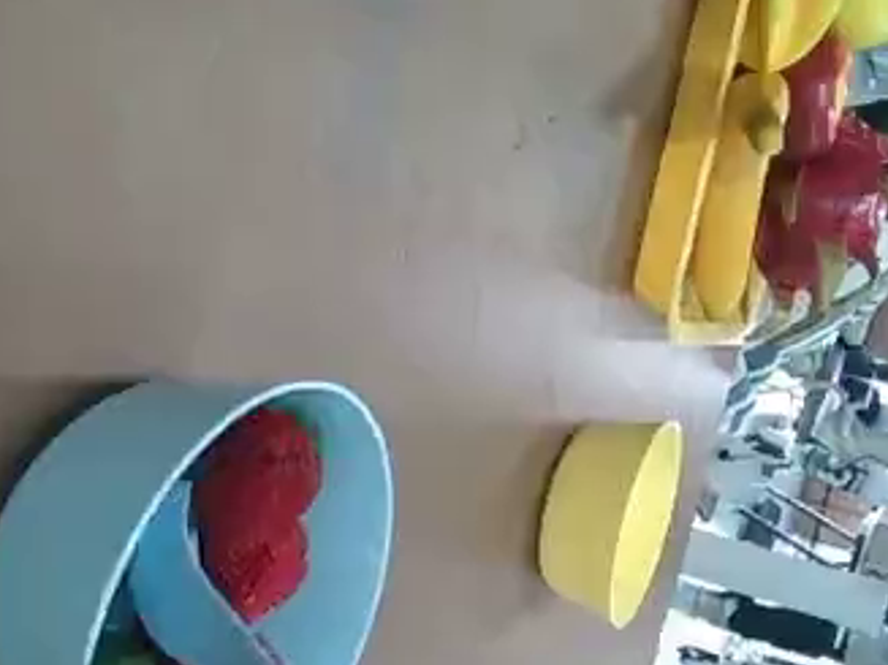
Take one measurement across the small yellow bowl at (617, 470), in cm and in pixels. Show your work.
True size ≈ 10.0 cm
Edge pixels: (584, 606), (629, 424)
Apparent size = sqrt((629 - 584)^2 + (606 - 424)^2) = 187 px
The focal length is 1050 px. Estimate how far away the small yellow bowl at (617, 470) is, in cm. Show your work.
Depth = focal length * true size / apparent size = 1050 * 10.0 / 187 = 56.1 cm
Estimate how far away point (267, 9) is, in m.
0.27
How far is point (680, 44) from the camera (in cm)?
57.0
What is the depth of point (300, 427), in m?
0.26
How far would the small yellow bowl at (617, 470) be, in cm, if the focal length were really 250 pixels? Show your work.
Depth = focal length * true size / apparent size = 250 * 10.0 / 187 = 13.4 cm
